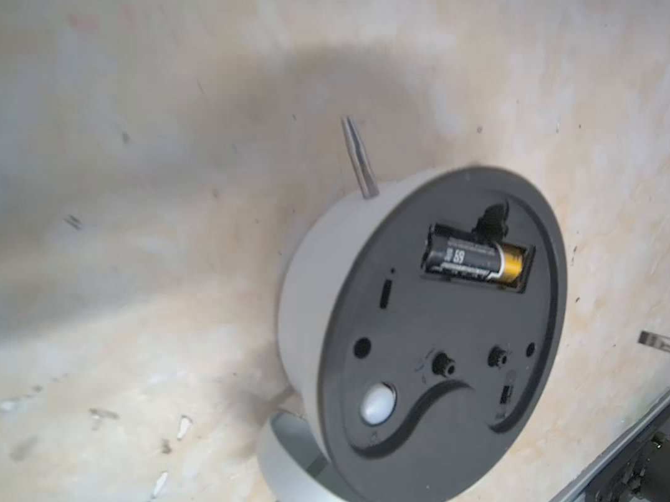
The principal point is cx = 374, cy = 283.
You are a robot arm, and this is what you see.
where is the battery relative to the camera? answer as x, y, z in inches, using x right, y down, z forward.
(0.9, -0.6, 5.1)

